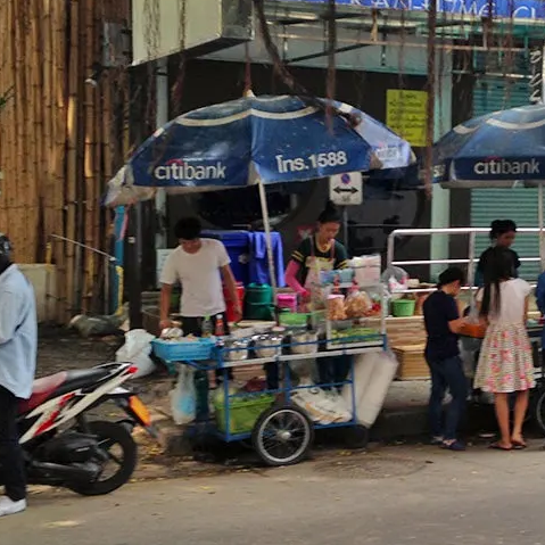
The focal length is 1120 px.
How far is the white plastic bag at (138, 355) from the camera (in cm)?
847.7
